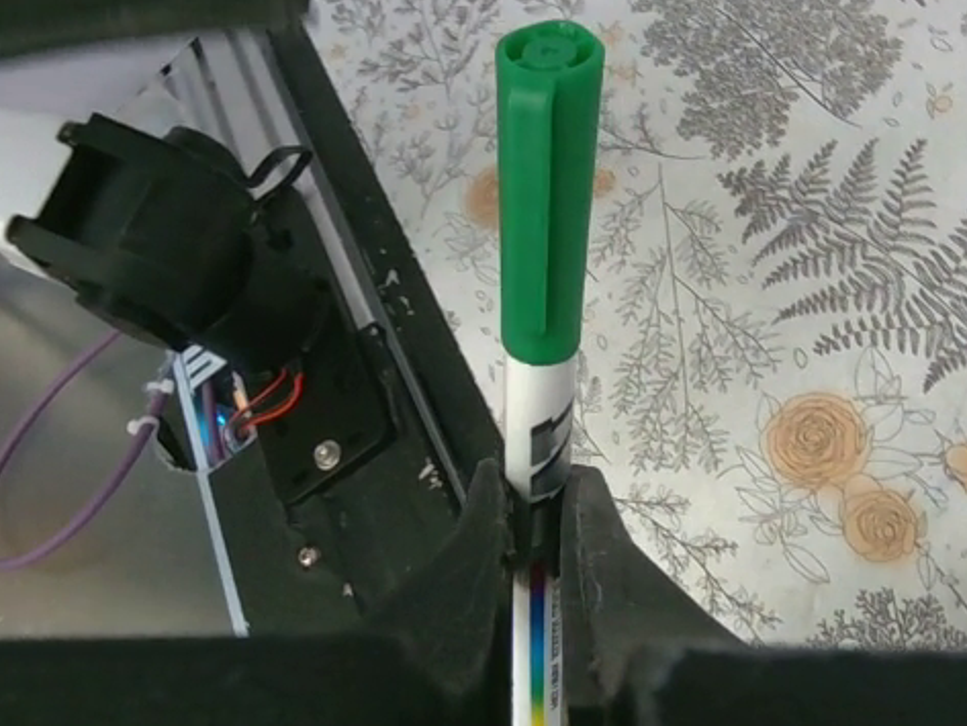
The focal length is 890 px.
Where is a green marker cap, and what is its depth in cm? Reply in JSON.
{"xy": [553, 52], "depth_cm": 9.8}
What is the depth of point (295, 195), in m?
0.536
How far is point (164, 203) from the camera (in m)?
0.368
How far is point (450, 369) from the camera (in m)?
0.439
